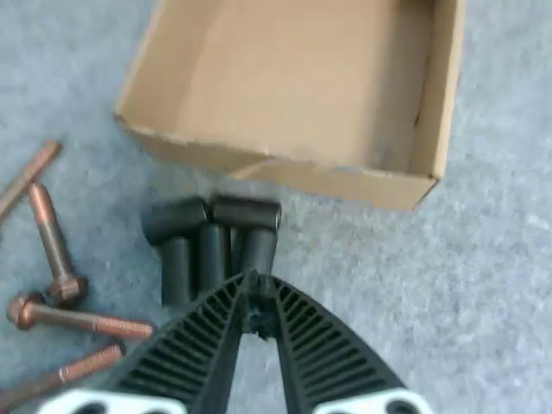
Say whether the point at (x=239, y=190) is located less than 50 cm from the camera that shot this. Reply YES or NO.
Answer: YES
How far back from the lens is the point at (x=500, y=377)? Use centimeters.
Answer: Somewhere near 19.0 cm.
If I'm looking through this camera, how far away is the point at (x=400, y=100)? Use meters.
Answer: Maybe 0.236 m.
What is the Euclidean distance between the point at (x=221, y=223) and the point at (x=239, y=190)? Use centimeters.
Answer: My estimate is 2.7 cm.
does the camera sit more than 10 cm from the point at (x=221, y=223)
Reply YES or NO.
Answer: YES
